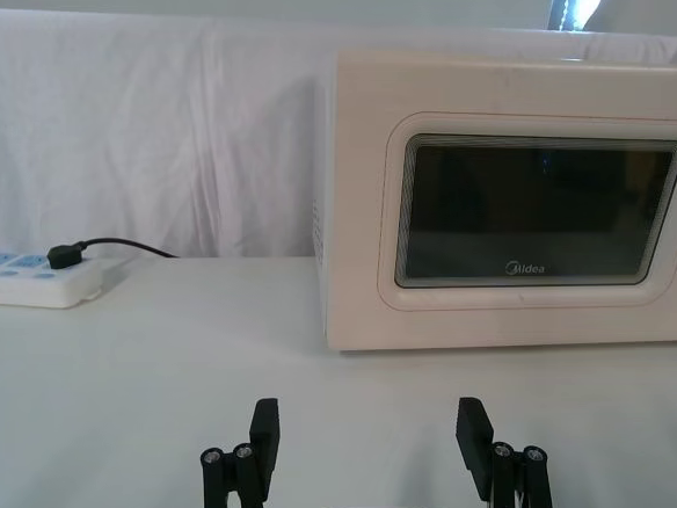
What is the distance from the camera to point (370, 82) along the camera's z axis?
0.315m

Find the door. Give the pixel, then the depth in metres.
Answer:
(536, 215), 0.378 metres

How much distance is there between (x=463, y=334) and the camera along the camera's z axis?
409 mm

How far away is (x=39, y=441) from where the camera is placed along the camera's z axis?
310mm

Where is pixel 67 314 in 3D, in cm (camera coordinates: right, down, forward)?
(-27.9, 6.3, 47.3)

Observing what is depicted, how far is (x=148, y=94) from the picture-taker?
0.613 m

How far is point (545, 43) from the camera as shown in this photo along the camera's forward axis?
642 millimetres

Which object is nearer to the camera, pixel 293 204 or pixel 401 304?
pixel 401 304

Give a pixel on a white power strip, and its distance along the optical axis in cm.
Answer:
[31,281], 47.8 cm

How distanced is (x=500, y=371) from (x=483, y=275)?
8.5 centimetres

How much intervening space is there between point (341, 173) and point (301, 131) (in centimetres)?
33.5

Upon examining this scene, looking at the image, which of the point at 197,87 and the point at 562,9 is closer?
the point at 197,87

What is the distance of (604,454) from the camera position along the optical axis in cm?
31.1

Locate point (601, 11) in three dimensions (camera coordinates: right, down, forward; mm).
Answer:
(497, -460, 857)

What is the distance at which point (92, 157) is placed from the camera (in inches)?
24.92

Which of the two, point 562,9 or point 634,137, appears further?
point 562,9

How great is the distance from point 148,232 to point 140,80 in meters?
0.211

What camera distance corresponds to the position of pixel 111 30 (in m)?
0.586

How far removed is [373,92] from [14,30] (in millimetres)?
528
